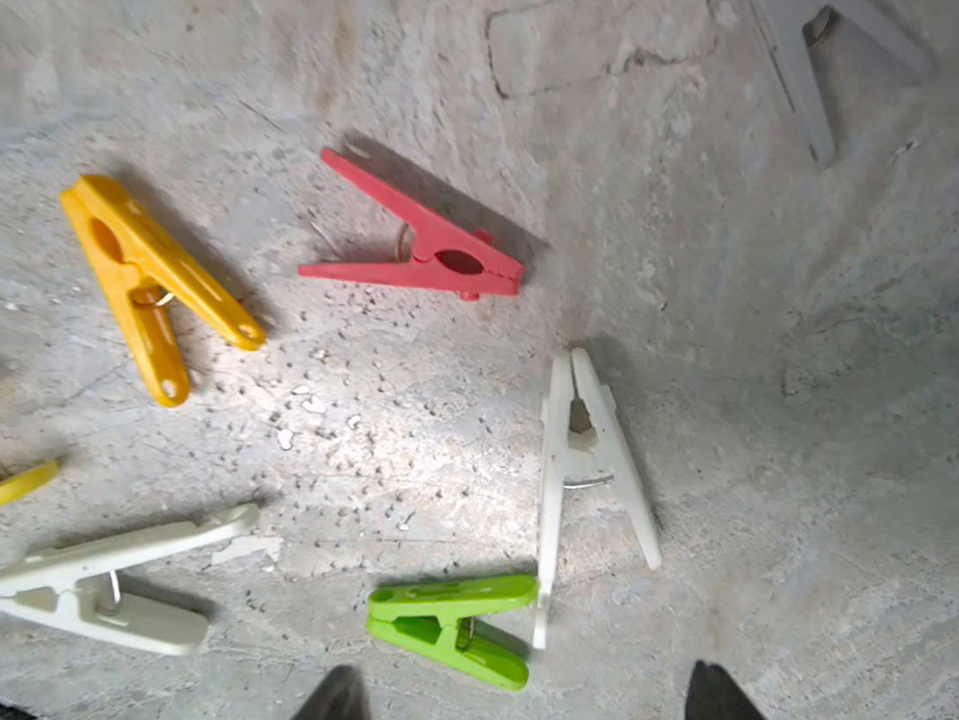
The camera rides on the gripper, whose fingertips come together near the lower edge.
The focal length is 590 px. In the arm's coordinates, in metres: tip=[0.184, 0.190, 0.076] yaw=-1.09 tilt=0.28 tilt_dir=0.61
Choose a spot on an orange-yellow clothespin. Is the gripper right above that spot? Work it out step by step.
Orange-yellow clothespin: at (146, 270)
Going straight down, the gripper lands at: (525, 501)
Error right in the image ≈ -0.096 m
Error up in the image ≈ 0.060 m
Image right, in the arm's axes = (cos(yaw), sin(yaw)) = (cos(-1.09), sin(-1.09)) = (0.462, -0.887)
Image up, in the arm's axes = (-sin(yaw), cos(yaw)) = (0.887, 0.462)
Move = error right × image right + error up × image up = -0.096 × (0.462, -0.887) + 0.060 × (0.887, 0.462) = (0.009, 0.113) m
New position = tip + move = (0.184, 0.190) + (0.009, 0.113) = (0.193, 0.303) m
Length of the move = √(0.009² + 0.113²) = 0.113 m
Lined up (within 0.02 m)? 0.113 ≥ 0.02, so no
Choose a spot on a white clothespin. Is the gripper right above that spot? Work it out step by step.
White clothespin: at (583, 460)
Going straight down, the gripper lands at: (525, 501)
Error right in the image ≈ 0.015 m
Error up in the image ≈ 0.012 m
Image right, in the arm's axes = (cos(yaw), sin(yaw)) = (cos(-1.09), sin(-1.09)) = (0.462, -0.887)
Image up, in the arm's axes = (-sin(yaw), cos(yaw)) = (0.887, 0.462)
Move = error right × image right + error up × image up = 0.015 × (0.462, -0.887) + 0.012 × (0.887, 0.462) = (0.018, -0.008) m
New position = tip + move = (0.184, 0.190) + (0.018, -0.008) = (0.202, 0.182) m
Length of the move = √(0.018² + (-0.008)²) = 0.01970 m
Lined up (within 0.02 m)? 0.01970 < 0.02, so yes
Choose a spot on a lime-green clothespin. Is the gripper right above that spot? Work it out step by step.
Lime-green clothespin: at (420, 617)
Going straight down, the gripper lands at: (525, 501)
Error right in the image ≈ -0.031 m
Error up in the image ≈ -0.033 m
Image right, in the arm's axes = (cos(yaw), sin(yaw)) = (cos(-1.09), sin(-1.09)) = (0.462, -0.887)
Image up, in the arm's axes = (-sin(yaw), cos(yaw)) = (0.887, 0.462)
Move = error right × image right + error up × image up = -0.031 × (0.462, -0.887) + (-0.033) × (0.887, 0.462) = (-0.044, 0.012) m
New position = tip + move = (0.184, 0.190) + (-0.044, 0.012) = (0.140, 0.202) m
Length of the move = √((-0.044)² + 0.012²) = 0.046 m
Lined up (within 0.02 m)? 0.046 ≥ 0.02, so no
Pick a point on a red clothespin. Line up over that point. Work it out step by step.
Red clothespin: at (455, 259)
Going straight down, the gripper lands at: (525, 501)
Error right in the image ≈ -0.019 m
Error up in the image ≈ 0.064 m
Image right, in the arm's axes = (cos(yaw), sin(yaw)) = (cos(-1.09), sin(-1.09)) = (0.462, -0.887)
Image up, in the arm's axes = (-sin(yaw), cos(yaw)) = (0.887, 0.462)
Move = error right × image right + error up × image up = -0.019 × (0.462, -0.887) + 0.064 × (0.887, 0.462) = (0.048, 0.046) m
New position = tip + move = (0.184, 0.190) + (0.048, 0.046) = (0.232, 0.236) m
Length of the move = √(0.048² + 0.046²) = 0.066 m
Already lined up (within 0.02 m)? 0.066 ≥ 0.02, so no
